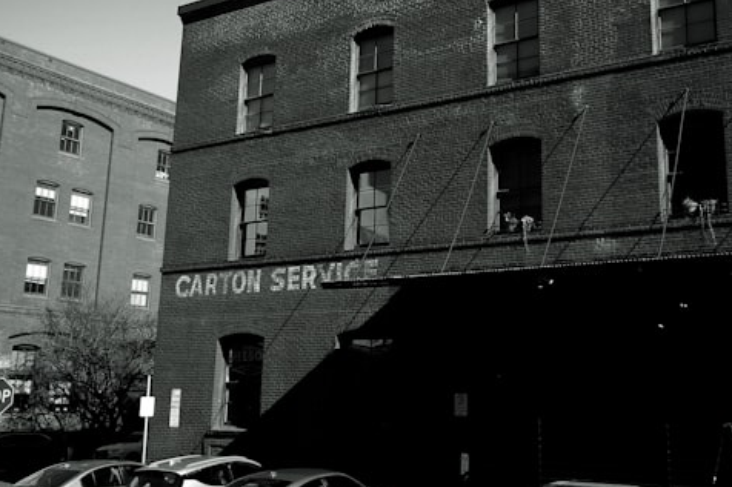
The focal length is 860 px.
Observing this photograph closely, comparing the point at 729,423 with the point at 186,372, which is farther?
the point at 186,372

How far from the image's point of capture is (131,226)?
46297 millimetres

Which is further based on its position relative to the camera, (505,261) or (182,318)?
(182,318)

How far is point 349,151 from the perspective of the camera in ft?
72.6

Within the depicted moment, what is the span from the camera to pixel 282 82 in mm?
24163

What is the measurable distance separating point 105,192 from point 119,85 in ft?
18.9

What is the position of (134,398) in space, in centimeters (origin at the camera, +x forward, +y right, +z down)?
(3526, -902, 608)

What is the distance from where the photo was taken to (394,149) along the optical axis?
21.3 metres

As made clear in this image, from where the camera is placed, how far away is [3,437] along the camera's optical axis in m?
30.7

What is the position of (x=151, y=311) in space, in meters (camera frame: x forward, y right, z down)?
(46.59, -11.12, 3.49)

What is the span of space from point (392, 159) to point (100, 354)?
1765 cm

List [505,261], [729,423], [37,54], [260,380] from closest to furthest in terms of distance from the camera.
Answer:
[729,423] → [505,261] → [260,380] → [37,54]

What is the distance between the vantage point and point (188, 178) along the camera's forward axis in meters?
25.5

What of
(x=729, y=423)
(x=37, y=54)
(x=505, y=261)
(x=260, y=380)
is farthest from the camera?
(x=37, y=54)

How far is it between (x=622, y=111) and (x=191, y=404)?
44.9 feet

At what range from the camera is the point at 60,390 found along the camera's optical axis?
34888 mm

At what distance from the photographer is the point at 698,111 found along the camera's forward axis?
16738 millimetres

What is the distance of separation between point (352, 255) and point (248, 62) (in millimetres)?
7355

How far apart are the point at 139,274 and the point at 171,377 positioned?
2314cm

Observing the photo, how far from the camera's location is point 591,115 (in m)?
18.1

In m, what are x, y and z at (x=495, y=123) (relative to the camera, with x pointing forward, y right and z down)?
(19.62, 3.01, -2.78)

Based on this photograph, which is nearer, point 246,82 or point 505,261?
point 505,261

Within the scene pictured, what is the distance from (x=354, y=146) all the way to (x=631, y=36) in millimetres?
7539
